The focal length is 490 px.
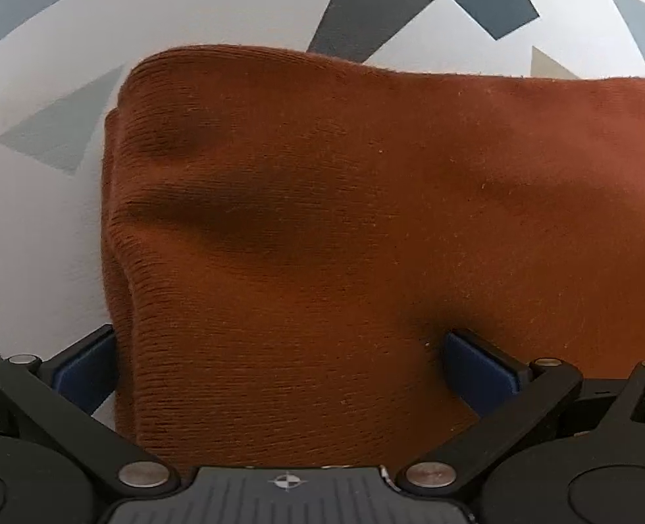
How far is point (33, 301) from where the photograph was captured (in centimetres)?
15.4

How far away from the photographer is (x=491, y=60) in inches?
9.43

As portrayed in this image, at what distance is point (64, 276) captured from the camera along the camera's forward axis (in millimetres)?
159

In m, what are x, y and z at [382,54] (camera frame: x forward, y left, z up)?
(0.224, -0.030, 0.099)

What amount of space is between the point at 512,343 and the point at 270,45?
16.3 cm

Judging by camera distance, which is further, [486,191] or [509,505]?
[486,191]

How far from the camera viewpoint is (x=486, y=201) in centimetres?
17.6

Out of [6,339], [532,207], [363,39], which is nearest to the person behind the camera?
[6,339]

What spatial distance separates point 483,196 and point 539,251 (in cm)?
3.1

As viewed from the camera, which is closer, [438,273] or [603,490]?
[603,490]

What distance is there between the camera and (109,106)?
7.37 inches

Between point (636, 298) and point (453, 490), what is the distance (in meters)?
0.167

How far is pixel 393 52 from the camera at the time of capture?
22.6cm

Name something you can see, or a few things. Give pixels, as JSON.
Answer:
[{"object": "rust knit garment", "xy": [414, 201]}]

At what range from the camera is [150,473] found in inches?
2.53

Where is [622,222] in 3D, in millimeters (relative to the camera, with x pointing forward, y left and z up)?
(191, -132, 15)

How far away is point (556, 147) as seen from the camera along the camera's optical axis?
7.75 inches

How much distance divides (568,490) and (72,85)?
22.1 centimetres
